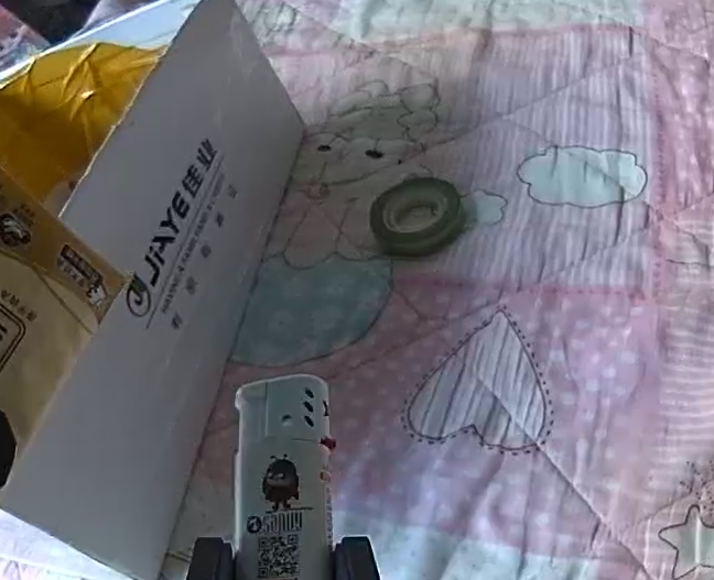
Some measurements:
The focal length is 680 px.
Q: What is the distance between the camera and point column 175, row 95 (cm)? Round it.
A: 31 cm
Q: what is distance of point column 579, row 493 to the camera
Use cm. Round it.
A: 23 cm
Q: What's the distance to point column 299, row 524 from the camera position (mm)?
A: 116 mm
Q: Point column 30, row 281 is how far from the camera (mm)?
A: 122 mm
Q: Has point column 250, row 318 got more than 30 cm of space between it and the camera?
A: yes
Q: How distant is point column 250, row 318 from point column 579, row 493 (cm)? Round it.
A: 19 cm
